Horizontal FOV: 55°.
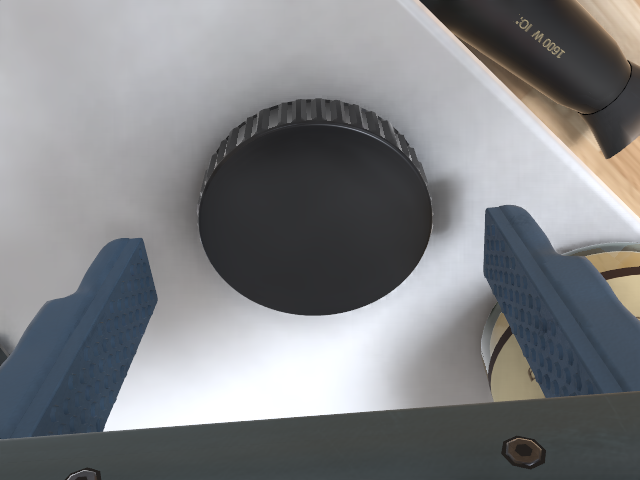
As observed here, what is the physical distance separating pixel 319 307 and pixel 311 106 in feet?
0.205

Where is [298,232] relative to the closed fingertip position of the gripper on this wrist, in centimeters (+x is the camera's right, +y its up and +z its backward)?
(-0.5, 0.6, -0.8)

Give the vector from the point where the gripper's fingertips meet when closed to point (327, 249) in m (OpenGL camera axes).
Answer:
(0.003, 0.001, -0.012)

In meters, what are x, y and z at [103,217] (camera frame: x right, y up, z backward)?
(-0.066, 0.007, -0.185)

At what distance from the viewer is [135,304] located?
0.149 m

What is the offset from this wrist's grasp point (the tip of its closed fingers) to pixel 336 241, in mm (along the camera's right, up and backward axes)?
(6, 4, -10)

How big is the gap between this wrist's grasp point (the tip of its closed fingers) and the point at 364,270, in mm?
23

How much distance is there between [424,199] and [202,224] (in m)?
0.062

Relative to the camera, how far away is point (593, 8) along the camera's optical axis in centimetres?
45.6

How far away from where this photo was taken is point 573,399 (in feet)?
0.245

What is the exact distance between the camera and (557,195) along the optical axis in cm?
18.5

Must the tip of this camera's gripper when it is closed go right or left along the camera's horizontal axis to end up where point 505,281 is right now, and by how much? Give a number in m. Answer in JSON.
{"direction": "right", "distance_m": 0.044}

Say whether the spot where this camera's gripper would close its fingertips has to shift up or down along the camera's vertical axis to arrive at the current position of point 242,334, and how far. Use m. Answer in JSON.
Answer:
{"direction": "down", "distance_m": 0.029}

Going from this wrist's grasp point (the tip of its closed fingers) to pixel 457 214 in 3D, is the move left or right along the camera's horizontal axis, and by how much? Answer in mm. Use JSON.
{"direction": "right", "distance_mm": 43}

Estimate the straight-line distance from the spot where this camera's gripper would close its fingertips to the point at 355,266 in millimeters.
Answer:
20

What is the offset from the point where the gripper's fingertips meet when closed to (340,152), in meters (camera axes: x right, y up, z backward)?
(0.006, 0.027, 0.006)

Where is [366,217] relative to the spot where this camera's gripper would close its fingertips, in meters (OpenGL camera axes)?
(0.014, 0.010, -0.006)

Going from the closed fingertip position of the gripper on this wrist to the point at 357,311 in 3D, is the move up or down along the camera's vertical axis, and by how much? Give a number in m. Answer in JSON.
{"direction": "down", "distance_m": 0.021}

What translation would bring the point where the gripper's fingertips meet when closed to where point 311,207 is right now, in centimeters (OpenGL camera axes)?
(-0.1, 1.3, -0.3)

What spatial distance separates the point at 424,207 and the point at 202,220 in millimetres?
61
